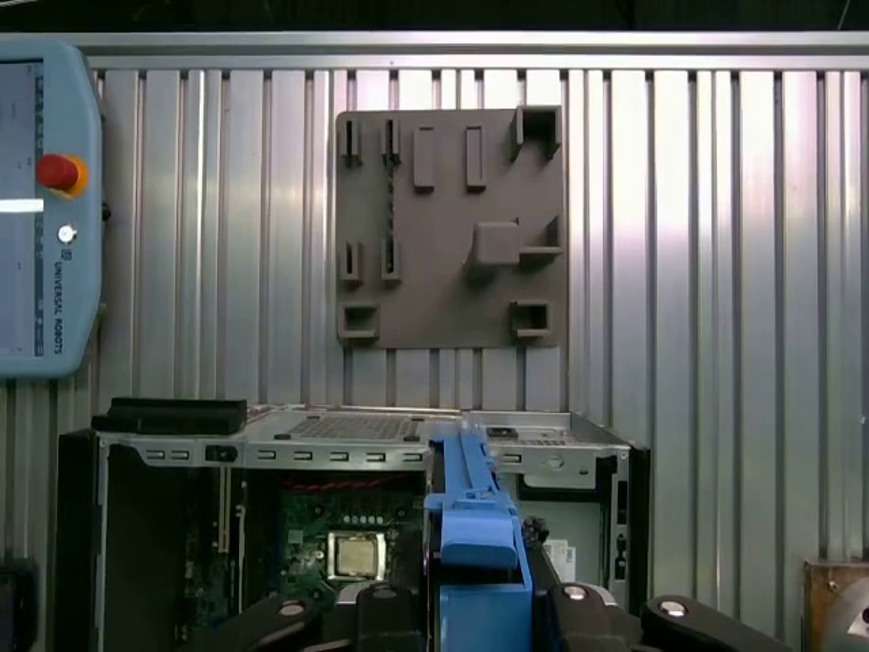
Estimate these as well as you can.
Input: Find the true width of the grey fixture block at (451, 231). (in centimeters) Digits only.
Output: 20.3
